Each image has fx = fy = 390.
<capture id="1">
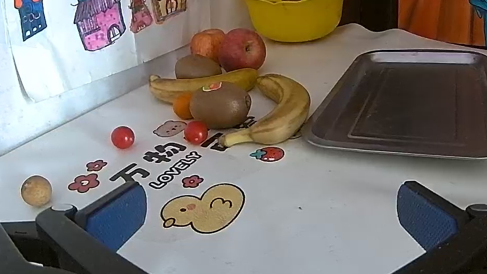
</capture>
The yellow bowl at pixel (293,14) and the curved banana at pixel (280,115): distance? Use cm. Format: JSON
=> {"value_cm": 30.8}
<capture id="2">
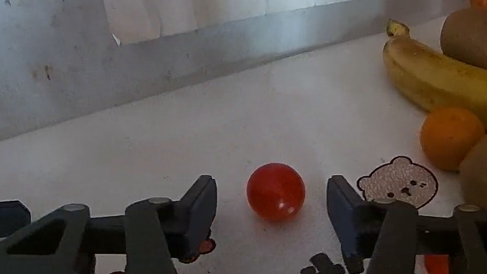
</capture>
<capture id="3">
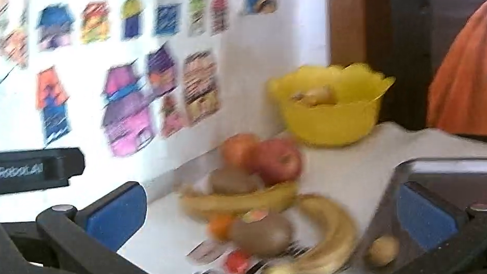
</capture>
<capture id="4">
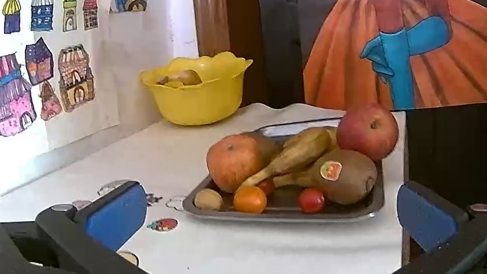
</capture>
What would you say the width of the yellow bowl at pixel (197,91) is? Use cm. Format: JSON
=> {"value_cm": 17.7}
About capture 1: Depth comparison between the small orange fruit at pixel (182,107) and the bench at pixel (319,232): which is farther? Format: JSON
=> {"value": "small orange fruit"}
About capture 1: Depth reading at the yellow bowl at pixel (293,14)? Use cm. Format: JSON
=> {"value_cm": 65.7}
